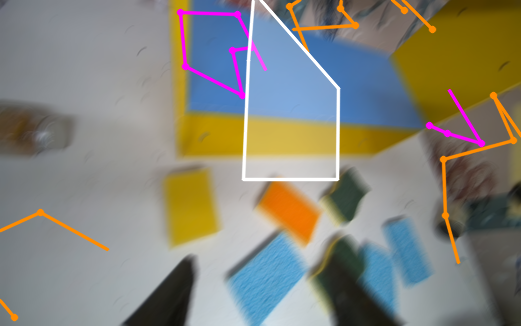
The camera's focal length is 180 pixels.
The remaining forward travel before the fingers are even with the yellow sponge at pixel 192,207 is sixteen centimetres.
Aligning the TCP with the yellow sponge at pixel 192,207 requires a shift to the left.
